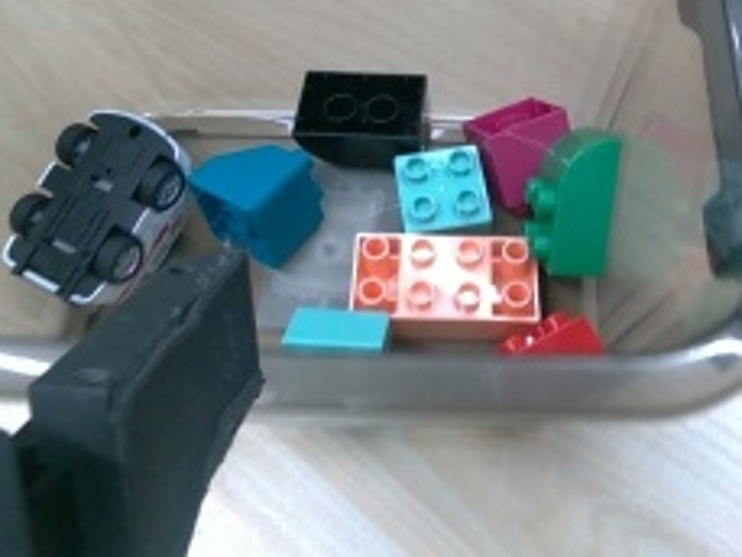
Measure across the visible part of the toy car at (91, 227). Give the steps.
Physical size: about 6.5 cm
Edge pixels: (49, 292), (157, 127)
Apparent size = sqrt((157 - 49)^2 + (292 - 127)^2) = 197 px
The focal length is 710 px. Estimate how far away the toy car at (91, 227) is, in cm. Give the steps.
Distance from the camera = focal length * physical size / apparent size = 710 * 6.5 / 197 = 23.4 cm
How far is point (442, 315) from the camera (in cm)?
23.2
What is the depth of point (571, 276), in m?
0.265
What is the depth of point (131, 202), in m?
0.234
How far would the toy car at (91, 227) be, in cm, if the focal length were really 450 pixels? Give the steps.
Distance from the camera = focal length * physical size / apparent size = 450 * 6.5 / 197 = 14.8 cm
